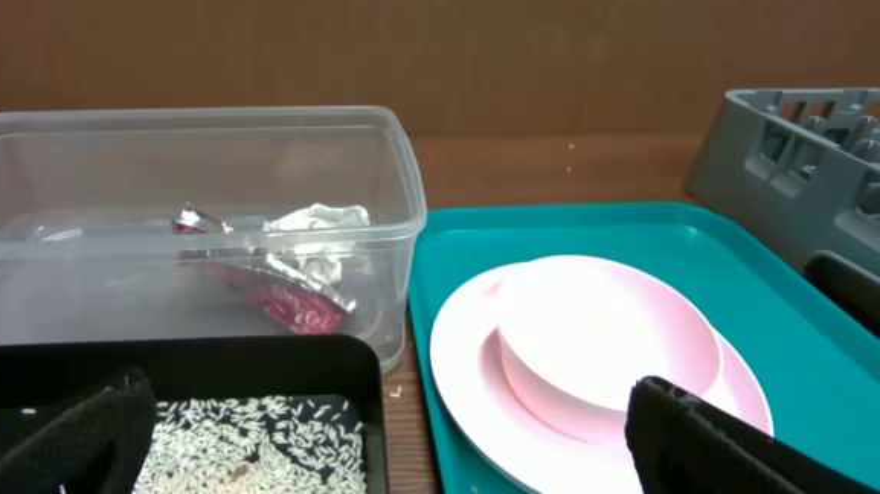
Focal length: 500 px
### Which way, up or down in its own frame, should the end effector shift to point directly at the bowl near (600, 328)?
Move the gripper down.

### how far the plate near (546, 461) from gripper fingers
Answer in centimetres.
The gap is 18.9 cm.

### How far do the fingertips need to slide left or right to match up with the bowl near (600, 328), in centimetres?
13.6 cm right, approximately.

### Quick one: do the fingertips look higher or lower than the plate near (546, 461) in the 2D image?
The fingertips are higher in the 2D image.

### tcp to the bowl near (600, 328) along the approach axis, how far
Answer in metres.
0.189 m ahead.

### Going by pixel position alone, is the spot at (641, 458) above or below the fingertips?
The spot at (641, 458) appears below the fingertips in the image.

